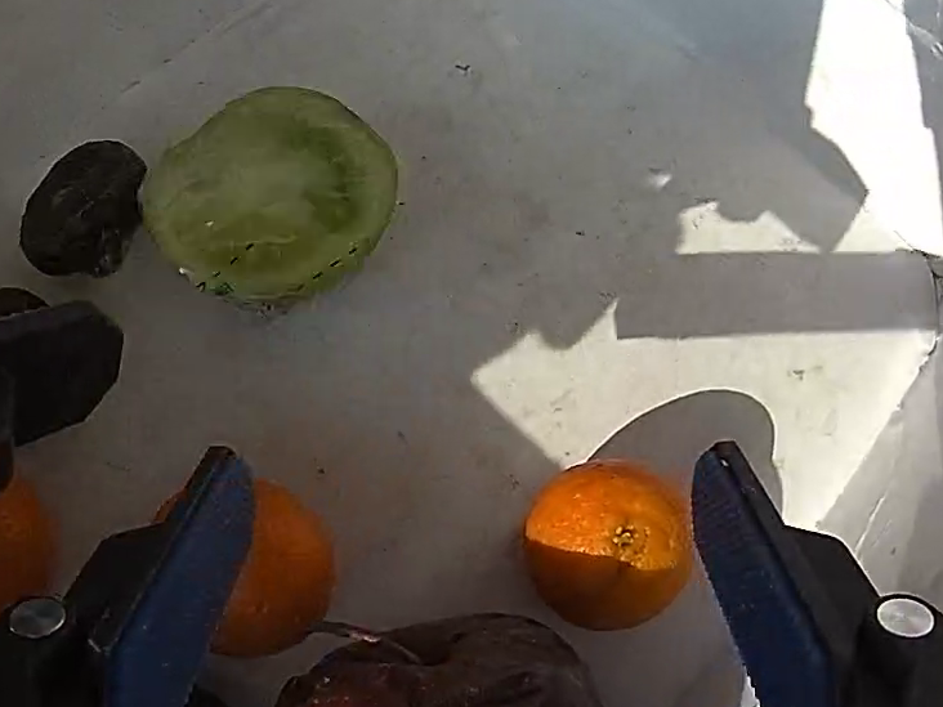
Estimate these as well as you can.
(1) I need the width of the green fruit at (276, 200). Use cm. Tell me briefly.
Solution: I'd estimate 5.9 centimetres.
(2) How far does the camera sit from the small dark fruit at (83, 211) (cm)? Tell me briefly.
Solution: It's 19.0 centimetres away.
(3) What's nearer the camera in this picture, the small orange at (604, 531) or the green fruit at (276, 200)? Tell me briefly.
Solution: Should be the small orange.
